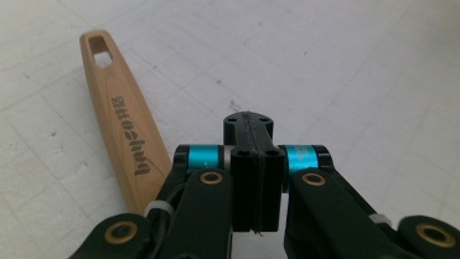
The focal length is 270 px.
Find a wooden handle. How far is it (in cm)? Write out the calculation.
Position in the image: (137, 150)
Edges: (99, 128), (149, 111)
Apparent size = sqrt((149 - 99)^2 + (128 - 111)^2) = 53 px
Real size ≈ 2.4 cm
Depth = focal length * real size / apparent size = 270 * 2.4 / 53 = 12.2 cm
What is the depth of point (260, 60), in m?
0.181
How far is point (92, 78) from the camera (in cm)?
12.9
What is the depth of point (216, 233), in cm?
5.1
